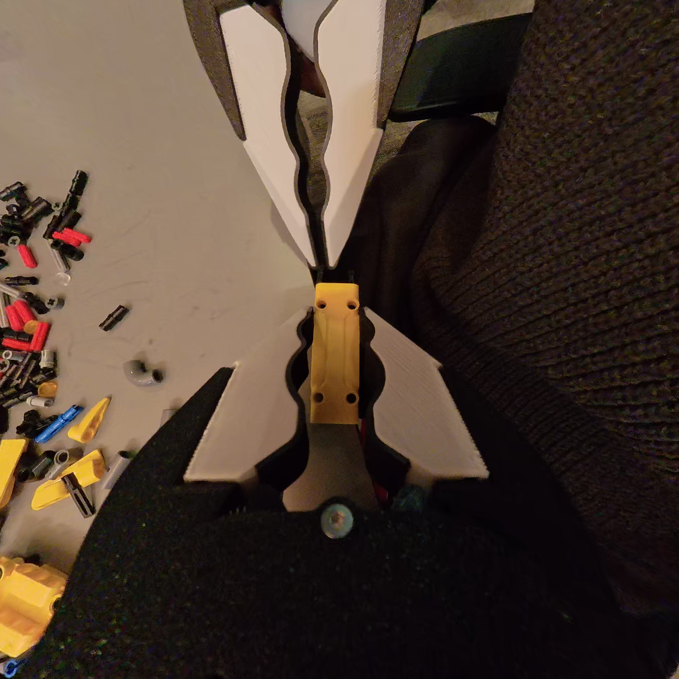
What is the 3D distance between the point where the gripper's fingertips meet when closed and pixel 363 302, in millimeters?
36

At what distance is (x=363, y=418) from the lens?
5.68 inches

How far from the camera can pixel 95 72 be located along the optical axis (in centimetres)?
20.5

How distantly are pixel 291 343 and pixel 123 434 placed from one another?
0.11 metres

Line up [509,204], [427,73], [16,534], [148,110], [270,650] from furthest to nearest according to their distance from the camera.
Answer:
[427,73]
[148,110]
[16,534]
[509,204]
[270,650]

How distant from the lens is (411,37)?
10.4 cm

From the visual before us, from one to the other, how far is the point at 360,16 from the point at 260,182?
96 millimetres

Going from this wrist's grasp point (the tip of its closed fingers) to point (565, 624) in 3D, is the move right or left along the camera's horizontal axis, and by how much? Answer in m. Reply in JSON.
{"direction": "right", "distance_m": 0.032}

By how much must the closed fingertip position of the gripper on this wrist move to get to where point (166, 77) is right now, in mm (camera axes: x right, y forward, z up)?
(-122, 48, 170)

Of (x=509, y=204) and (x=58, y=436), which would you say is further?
(x=58, y=436)

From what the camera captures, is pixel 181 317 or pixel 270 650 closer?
pixel 270 650

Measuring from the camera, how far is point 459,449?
69 millimetres

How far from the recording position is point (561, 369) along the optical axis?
110 millimetres

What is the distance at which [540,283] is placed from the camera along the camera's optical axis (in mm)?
109

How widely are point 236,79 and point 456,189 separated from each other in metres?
0.14

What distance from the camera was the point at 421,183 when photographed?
0.814ft

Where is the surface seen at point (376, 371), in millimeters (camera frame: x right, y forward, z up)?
(13, 102, -12)

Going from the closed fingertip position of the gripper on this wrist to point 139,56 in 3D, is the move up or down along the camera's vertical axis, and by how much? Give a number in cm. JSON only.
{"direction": "up", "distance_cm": 19.0}

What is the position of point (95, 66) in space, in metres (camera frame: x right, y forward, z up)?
(-0.177, 0.206, 0.198)

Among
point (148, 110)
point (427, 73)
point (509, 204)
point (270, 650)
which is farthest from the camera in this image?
point (427, 73)

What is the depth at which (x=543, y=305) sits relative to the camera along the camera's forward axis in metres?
0.11

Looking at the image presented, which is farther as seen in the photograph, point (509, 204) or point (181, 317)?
point (181, 317)

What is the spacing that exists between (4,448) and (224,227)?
158mm

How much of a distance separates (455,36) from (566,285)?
1.045 feet

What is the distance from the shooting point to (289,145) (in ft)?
0.41

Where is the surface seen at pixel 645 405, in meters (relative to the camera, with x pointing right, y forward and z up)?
(0.096, 0.089, -0.021)

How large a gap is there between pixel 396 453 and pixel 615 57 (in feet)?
0.44
